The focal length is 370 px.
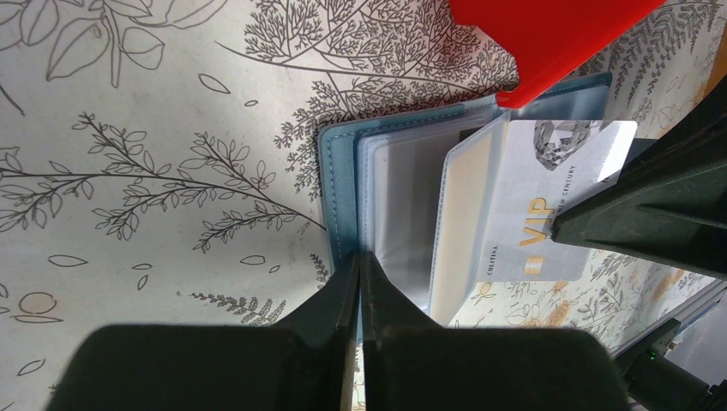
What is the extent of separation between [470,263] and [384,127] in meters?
0.081

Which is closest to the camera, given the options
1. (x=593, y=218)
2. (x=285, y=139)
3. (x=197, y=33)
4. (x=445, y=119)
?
(x=197, y=33)

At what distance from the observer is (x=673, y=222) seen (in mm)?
163

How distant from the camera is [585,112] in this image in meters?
0.175

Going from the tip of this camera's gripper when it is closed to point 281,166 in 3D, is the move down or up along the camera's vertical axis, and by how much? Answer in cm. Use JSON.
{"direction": "up", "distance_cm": 3.3}

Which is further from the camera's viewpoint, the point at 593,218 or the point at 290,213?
the point at 593,218

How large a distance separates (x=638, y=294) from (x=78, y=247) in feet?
1.519

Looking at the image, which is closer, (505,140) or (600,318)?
(505,140)

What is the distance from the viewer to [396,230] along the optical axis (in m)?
0.152

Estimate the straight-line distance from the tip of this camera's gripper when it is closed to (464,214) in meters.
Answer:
0.046

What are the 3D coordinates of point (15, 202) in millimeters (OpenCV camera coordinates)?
(-85, -2, 88)

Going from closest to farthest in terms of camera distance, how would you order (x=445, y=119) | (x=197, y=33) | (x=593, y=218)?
(x=197, y=33), (x=445, y=119), (x=593, y=218)

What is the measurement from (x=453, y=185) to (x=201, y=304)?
0.098 m

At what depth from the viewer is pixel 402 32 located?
0.409ft

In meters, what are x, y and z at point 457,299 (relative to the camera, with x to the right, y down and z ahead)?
(0.044, 0.044, 0.178)

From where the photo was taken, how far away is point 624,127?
0.485ft

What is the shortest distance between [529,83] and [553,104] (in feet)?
0.214

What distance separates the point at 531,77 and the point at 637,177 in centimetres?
8.9

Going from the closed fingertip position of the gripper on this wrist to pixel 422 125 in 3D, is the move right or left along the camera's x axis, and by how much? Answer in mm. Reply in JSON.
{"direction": "right", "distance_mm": 23}

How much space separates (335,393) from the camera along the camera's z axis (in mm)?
55

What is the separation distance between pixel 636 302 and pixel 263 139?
43.6cm

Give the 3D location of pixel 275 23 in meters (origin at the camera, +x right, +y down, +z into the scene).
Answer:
(-0.025, -0.052, 0.103)

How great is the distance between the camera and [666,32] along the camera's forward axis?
21.2 cm

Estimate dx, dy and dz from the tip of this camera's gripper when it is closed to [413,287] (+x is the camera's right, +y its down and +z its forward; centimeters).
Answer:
(2.4, 1.7, 1.9)

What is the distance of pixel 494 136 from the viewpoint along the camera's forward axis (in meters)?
0.144

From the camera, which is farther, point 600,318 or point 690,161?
point 600,318

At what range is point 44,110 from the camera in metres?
0.085
